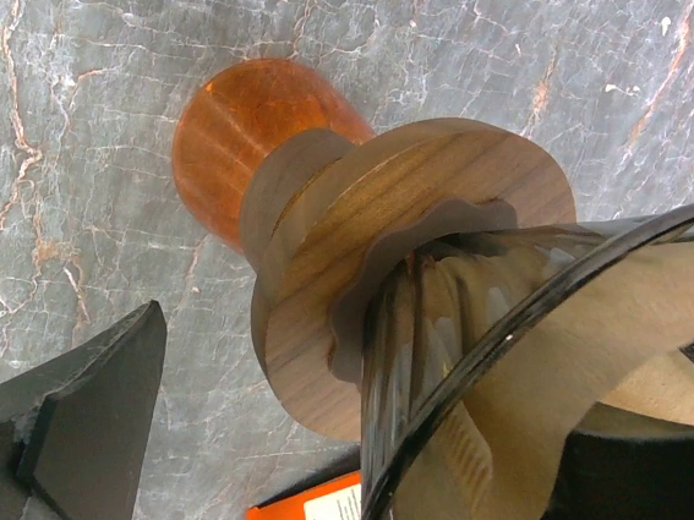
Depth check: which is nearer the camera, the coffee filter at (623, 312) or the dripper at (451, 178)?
The coffee filter

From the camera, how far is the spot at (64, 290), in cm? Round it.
24 centimetres

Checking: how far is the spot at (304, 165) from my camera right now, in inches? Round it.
6 inches

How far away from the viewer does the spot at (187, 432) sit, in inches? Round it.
13 inches

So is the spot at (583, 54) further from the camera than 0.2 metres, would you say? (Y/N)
Y

